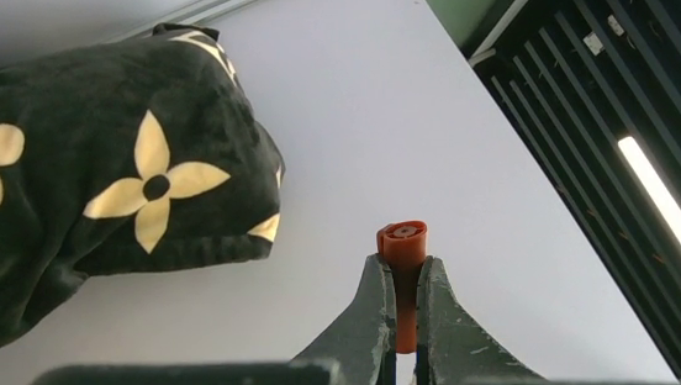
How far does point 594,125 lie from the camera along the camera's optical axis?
245.6 cm

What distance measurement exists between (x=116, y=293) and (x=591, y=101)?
2.225 meters

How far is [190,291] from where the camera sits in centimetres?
82.4

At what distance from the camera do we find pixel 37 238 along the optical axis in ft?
2.034

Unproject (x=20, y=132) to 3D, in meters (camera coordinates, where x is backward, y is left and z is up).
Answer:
(-0.623, 0.344, 0.065)

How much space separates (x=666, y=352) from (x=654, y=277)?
0.555 metres

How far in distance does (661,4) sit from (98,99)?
194.7cm

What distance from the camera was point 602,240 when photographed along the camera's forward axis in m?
2.815

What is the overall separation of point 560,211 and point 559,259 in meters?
0.086

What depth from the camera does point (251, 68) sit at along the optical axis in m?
0.902

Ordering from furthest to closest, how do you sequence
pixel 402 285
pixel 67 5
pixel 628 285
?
pixel 628 285, pixel 67 5, pixel 402 285

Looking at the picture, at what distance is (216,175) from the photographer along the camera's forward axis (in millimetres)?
696

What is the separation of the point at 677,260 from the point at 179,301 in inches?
96.78

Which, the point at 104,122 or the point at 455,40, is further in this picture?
the point at 455,40

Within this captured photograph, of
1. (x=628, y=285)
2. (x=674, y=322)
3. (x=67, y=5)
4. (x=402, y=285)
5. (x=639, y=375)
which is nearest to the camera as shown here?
(x=402, y=285)

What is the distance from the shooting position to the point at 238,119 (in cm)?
73.2

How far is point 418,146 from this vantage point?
90.3 centimetres

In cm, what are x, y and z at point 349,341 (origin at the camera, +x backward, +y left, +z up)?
(-9.3, -0.2, -2.6)

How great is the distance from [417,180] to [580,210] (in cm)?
231.9

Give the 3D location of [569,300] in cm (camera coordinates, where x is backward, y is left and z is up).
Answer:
(-87.2, -39.3, -18.6)

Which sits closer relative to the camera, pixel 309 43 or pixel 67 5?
pixel 67 5

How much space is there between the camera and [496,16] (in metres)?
2.393

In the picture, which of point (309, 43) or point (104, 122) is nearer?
point (104, 122)
